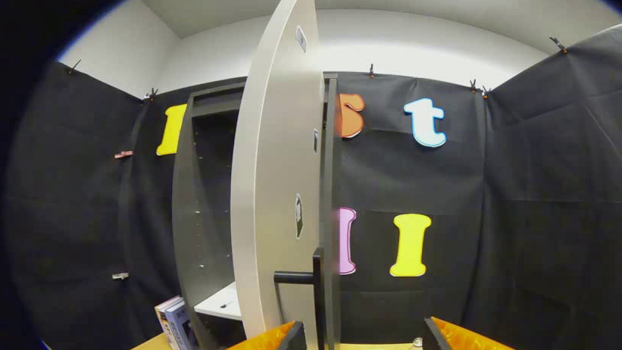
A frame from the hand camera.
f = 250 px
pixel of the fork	no fork in view
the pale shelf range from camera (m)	0.548
